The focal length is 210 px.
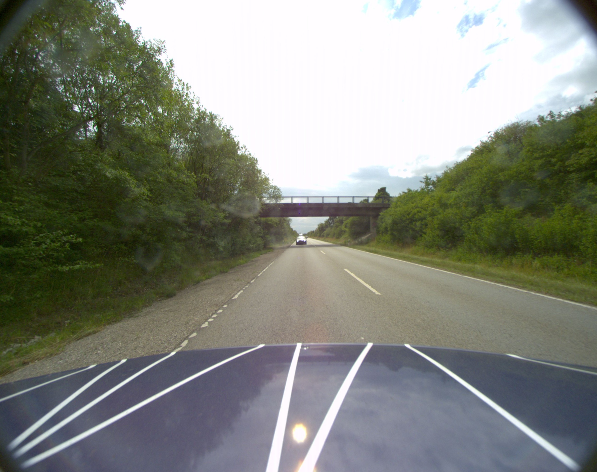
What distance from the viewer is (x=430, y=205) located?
62.7 ft

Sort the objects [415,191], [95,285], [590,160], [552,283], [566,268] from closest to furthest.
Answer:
[95,285], [552,283], [566,268], [590,160], [415,191]

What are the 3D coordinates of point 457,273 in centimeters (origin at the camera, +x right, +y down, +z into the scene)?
(660, 146, 876)

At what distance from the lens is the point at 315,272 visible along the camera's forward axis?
9.27m

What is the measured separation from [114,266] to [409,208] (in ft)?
74.8

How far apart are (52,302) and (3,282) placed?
3.08 ft

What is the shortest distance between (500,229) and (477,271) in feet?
11.4

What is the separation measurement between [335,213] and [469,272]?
26.0 m

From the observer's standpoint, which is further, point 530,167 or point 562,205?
point 530,167

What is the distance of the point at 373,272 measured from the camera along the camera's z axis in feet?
29.2

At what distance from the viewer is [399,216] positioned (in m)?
21.0

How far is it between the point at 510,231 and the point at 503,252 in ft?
3.48

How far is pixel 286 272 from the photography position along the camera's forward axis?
947 cm

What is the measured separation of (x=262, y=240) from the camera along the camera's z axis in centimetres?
2554

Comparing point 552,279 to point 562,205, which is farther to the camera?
point 562,205

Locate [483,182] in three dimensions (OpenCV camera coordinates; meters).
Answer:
(12.76, -3.83, 14.53)

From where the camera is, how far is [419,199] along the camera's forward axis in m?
21.2

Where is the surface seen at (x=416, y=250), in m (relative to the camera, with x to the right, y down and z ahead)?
(9.20, 0.95, 16.51)

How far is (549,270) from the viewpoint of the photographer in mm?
7819

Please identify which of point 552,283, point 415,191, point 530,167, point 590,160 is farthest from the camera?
point 415,191

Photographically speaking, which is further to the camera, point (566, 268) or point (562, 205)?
point (562, 205)

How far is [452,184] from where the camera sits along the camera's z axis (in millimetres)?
21154

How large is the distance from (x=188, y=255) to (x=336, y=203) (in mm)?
24920
